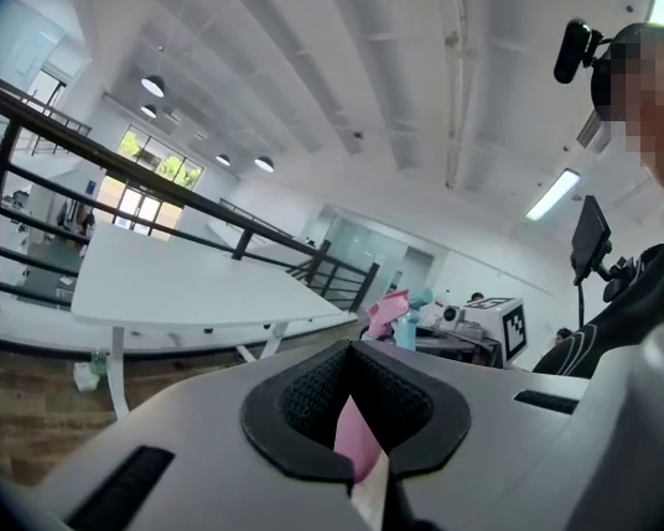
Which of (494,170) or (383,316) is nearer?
(383,316)

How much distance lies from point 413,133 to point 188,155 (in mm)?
7382

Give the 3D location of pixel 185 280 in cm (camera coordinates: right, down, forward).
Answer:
(-54.3, 6.3, 60.2)

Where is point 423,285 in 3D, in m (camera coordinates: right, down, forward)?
(2.848, 0.657, 5.494)

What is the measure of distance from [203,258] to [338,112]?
4.29 metres

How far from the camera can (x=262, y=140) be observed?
209.51 inches

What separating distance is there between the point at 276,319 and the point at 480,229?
164.02 inches

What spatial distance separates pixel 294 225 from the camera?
546.9 cm

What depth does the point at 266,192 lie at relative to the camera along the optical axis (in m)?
6.11

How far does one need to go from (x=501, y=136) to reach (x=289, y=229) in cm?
539.4

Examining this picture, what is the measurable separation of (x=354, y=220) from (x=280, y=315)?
588.4cm

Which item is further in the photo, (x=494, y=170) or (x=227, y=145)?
(x=227, y=145)

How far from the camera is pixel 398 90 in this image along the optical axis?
217.5 centimetres

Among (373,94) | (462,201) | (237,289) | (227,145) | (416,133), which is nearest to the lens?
(237,289)

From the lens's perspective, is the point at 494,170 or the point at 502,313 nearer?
the point at 502,313

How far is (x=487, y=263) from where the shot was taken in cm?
299.7

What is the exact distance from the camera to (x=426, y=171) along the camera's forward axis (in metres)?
3.80

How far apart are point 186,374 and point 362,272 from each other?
10.151ft

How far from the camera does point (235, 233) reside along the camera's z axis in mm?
5798

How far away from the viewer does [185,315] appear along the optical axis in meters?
0.43

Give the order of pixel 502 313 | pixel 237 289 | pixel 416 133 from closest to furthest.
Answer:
pixel 502 313
pixel 237 289
pixel 416 133

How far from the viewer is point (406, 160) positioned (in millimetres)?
3842

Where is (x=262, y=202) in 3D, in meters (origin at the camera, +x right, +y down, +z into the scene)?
(-2.466, -2.177, 6.122)
